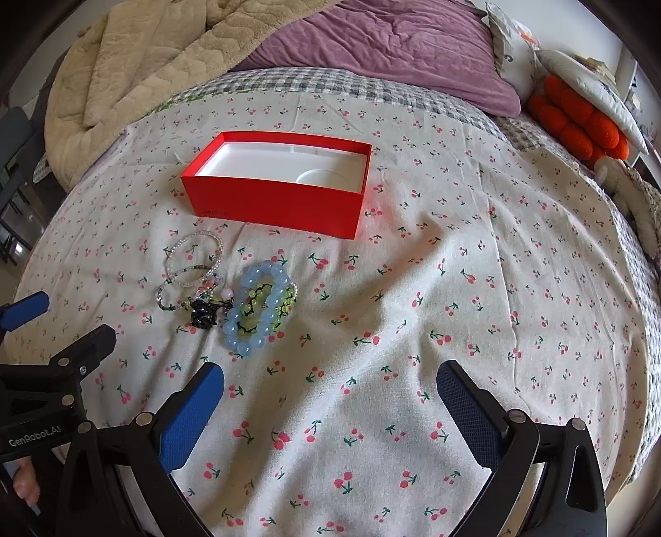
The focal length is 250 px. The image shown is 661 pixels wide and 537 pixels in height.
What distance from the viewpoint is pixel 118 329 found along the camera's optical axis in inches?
6.79

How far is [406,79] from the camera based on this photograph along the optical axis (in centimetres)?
44.7

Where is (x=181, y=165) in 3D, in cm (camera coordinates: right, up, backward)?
(-21.1, 17.6, -28.2)

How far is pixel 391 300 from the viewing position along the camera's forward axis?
0.190m

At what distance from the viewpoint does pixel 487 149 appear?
0.332m

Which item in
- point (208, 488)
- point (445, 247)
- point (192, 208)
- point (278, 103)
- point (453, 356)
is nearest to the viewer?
point (208, 488)

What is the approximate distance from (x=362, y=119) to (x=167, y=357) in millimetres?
414

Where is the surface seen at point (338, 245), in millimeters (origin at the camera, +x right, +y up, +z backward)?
(7, 43, -239)

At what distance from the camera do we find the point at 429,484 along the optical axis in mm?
136

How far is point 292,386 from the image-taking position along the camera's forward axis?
0.163 m

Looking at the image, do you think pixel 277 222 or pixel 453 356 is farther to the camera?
pixel 277 222

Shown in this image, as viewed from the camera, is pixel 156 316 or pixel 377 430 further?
pixel 156 316

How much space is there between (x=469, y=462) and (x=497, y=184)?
0.348 meters

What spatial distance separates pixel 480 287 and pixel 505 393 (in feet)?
0.346

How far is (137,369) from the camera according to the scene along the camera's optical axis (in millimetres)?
162

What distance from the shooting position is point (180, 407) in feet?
0.227

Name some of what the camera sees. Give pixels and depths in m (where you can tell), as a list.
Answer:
- purple quilt [372,46]
- cherry-print sheet [413,289]: 0.203 m
- beige fleece blanket [136,70]
- grey checked cover [331,87]: 0.358 m
- orange cushion [572,128]

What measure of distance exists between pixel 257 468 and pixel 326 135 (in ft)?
1.306
